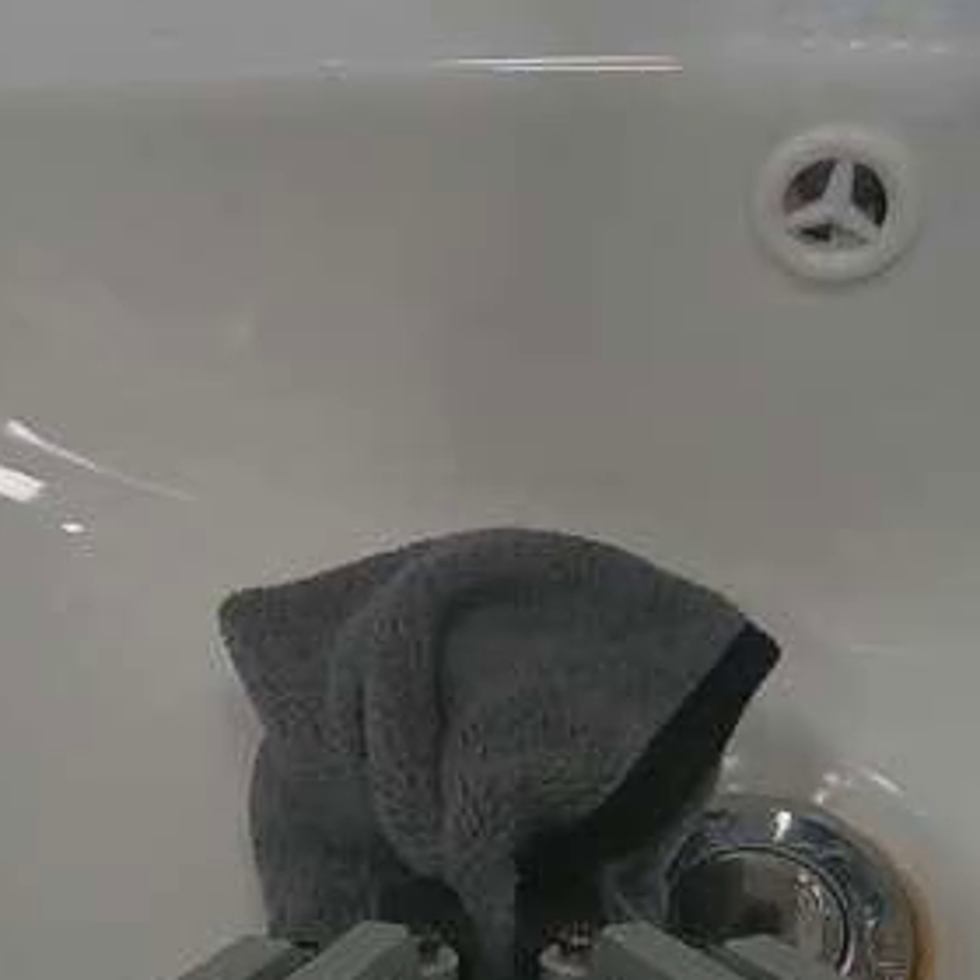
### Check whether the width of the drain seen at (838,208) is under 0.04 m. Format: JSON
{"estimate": true}

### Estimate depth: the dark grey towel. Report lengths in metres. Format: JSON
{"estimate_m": 0.188}

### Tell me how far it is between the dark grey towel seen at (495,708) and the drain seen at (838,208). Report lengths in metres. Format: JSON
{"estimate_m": 0.116}

